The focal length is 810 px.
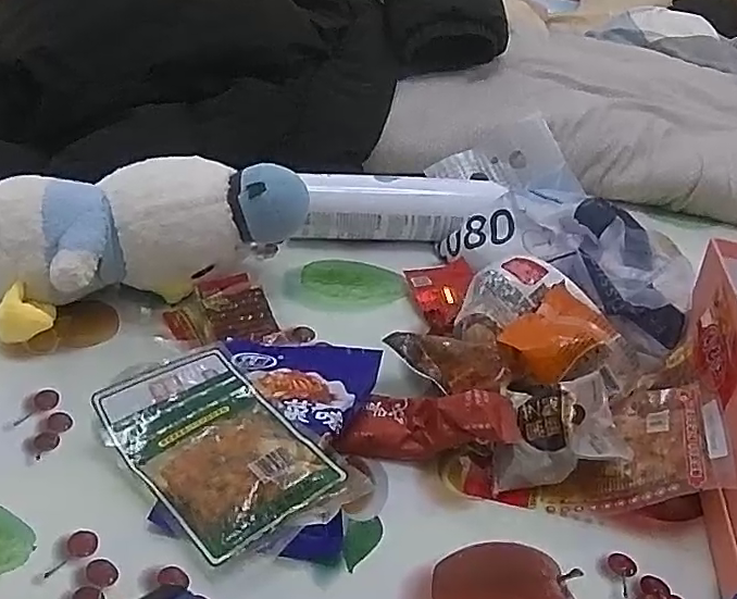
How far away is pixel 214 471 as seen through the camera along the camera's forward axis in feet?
1.499

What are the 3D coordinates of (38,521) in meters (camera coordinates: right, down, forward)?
(-0.194, 0.121, 0.430)

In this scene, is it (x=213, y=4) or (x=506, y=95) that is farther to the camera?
(x=506, y=95)

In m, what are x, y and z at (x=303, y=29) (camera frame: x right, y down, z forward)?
(-0.074, -0.291, 0.842)

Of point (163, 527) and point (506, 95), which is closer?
point (163, 527)

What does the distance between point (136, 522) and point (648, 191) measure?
66.7cm

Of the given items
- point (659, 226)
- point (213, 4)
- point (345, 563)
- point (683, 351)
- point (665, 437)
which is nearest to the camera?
point (345, 563)

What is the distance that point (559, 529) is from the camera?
1.536 ft

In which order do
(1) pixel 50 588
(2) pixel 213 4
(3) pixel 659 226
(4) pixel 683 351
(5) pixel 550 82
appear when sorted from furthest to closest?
1. (5) pixel 550 82
2. (3) pixel 659 226
3. (2) pixel 213 4
4. (4) pixel 683 351
5. (1) pixel 50 588

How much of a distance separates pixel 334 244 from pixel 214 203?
164 mm

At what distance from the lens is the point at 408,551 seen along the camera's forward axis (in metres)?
0.445

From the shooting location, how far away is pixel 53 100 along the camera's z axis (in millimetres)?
755

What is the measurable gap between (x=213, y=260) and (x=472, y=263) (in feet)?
0.713

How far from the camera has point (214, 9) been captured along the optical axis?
30.77 inches

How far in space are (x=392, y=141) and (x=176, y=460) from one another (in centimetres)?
47.7

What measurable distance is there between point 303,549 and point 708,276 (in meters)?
0.357

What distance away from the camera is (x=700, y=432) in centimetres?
48.5

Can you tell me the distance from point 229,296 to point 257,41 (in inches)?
12.35

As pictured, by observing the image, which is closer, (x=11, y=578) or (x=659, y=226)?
(x=11, y=578)

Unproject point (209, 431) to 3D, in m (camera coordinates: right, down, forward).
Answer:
(-0.098, 0.078, 0.484)

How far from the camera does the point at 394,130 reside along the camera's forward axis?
0.846 meters

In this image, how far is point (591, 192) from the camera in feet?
2.887

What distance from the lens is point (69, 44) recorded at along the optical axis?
751 mm
